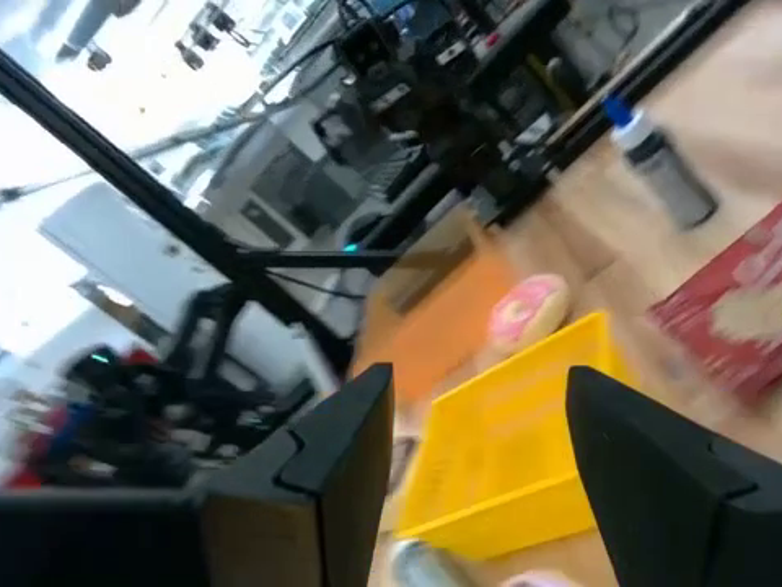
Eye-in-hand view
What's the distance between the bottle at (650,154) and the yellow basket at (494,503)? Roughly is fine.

About 27 cm.

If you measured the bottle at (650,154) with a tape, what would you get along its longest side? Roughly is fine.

About 12 cm.

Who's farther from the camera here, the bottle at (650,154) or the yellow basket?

The bottle.

